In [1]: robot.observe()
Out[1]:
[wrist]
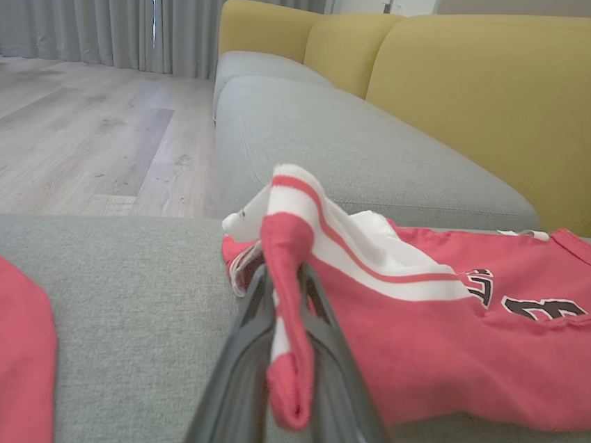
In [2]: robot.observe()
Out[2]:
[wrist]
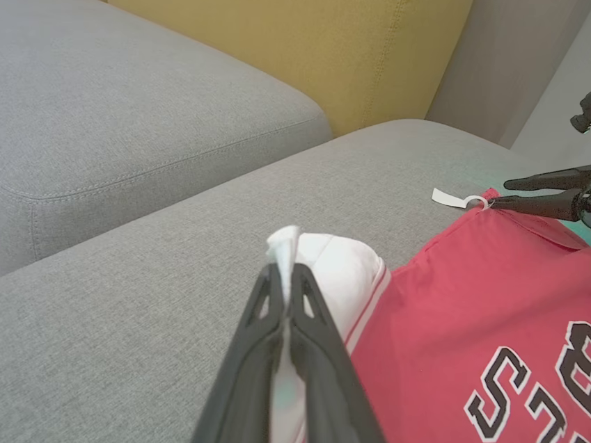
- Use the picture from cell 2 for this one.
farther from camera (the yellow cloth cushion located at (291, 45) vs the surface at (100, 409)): The yellow cloth cushion located at (291, 45).
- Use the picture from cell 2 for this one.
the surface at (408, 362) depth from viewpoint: 20 cm.
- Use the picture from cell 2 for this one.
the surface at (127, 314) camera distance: 21 cm.
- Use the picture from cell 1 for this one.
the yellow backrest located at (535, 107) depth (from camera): 72 cm.
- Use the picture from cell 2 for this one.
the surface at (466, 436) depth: 17 cm.
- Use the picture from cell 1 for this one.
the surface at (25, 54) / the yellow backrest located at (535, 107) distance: 373 cm.
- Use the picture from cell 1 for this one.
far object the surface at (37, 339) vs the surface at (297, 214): The surface at (37, 339).
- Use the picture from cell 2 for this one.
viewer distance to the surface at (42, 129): 41 cm.
